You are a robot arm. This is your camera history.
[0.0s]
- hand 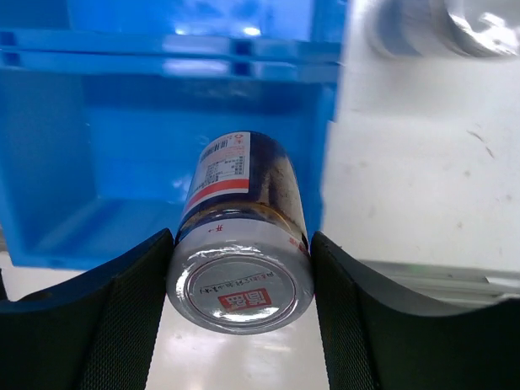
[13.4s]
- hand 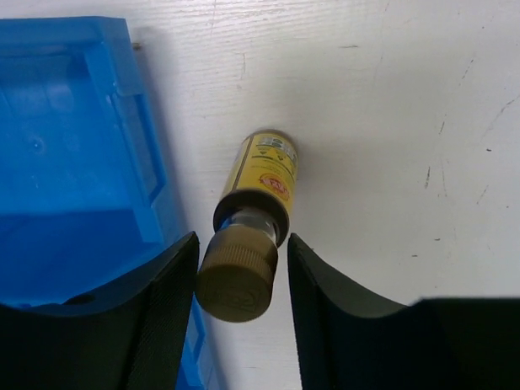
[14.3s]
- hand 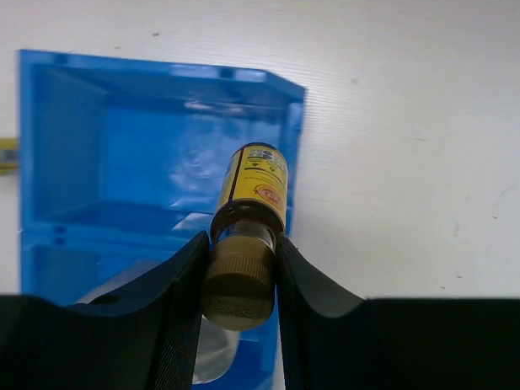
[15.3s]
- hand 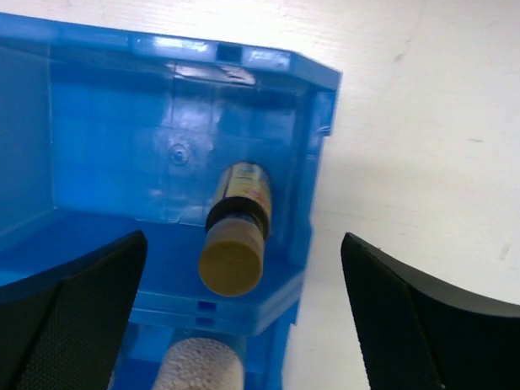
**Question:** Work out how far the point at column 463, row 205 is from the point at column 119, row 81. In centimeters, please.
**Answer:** 31.2

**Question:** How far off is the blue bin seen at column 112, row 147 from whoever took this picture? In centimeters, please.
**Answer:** 27.9

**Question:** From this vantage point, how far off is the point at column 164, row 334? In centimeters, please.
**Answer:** 32.6

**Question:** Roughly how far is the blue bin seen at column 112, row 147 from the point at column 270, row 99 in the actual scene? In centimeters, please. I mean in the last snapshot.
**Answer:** 13.9

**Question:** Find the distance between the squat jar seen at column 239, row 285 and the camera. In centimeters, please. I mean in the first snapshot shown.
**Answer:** 12.9

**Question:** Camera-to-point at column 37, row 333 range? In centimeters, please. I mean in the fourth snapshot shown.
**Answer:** 7.5

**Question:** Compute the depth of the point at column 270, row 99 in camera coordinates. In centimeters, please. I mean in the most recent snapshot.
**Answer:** 26.6

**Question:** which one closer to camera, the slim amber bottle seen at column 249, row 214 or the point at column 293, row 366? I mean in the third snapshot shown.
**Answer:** point at column 293, row 366

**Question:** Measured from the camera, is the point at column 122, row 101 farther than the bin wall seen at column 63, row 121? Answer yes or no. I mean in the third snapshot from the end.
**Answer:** no

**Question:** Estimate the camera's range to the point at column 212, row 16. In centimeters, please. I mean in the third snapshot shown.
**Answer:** 35.8

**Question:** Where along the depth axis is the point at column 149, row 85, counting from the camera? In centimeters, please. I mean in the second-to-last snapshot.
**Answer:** 30.8

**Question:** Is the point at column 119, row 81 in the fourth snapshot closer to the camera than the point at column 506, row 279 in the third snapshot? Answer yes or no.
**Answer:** yes

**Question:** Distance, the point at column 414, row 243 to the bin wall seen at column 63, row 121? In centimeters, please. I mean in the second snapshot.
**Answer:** 29.4

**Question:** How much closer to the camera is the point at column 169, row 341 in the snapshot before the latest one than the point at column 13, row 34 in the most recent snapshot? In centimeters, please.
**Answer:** 7.4

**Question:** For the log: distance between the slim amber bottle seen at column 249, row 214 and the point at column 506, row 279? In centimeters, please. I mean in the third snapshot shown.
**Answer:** 37.0

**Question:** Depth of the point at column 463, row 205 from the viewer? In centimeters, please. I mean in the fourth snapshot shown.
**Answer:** 29.1

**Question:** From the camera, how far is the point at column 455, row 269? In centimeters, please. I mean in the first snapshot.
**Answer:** 35.8

